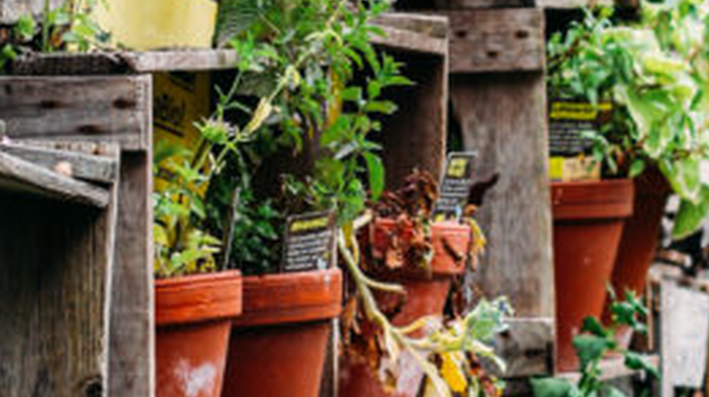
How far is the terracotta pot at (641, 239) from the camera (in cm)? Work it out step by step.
Opposite edges: (653, 165), (623, 299)
True size ≈ 16.4 cm
Apparent size = √((653 − 623)² + (299 − 165)²) = 137 px
Focal length ≈ 2340 px
Depth = focal length × true size / apparent size = 2340 × 16.4 / 137 = 280.1 cm
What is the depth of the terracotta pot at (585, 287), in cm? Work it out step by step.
Opposite edges: (566, 178), (571, 372)
True size ≈ 21.5 cm
Apparent size = √((571 − 566)² + (372 − 178)²) = 194 px
Depth = focal length × true size / apparent size = 2340 × 21.5 / 194 = 259.3 cm
